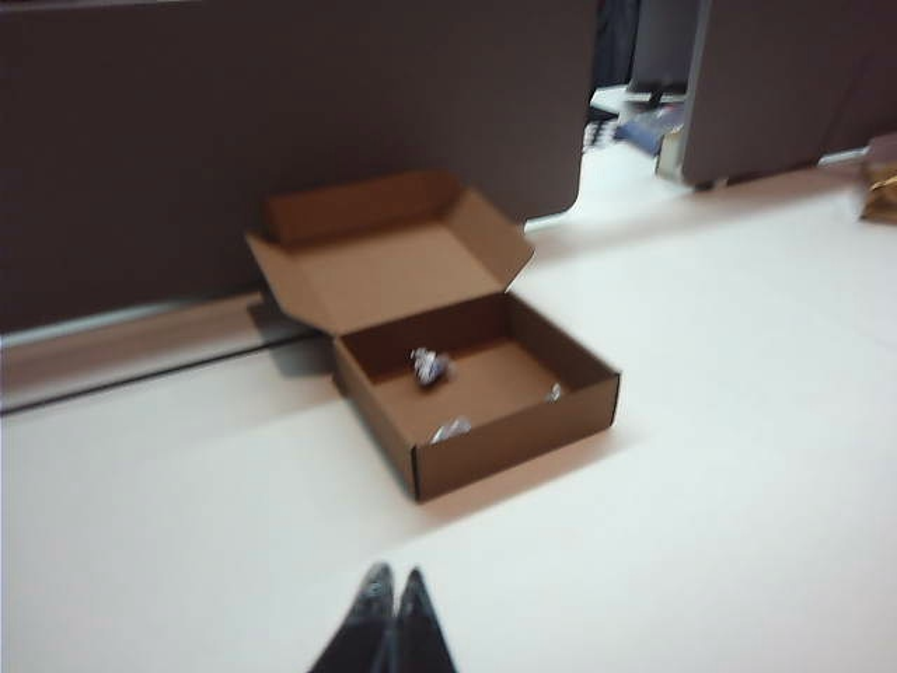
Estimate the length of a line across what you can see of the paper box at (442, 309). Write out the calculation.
Actual size ≈ 25.6 cm
Edge pixels: (339, 381), (531, 249)
Size in the image = sqrt((531 - 339)^2 + (381 - 249)^2) = 233 px
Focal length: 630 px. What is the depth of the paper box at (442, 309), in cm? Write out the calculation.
Distance = focal length * actual size / size in the image = 630 * 25.6 / 233 = 69.2 cm
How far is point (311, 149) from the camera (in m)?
0.756
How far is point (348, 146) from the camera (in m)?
0.774
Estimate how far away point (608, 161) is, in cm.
124.2
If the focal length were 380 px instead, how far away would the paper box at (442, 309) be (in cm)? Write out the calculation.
Distance = focal length * actual size / size in the image = 380 * 25.6 / 233 = 41.8 cm
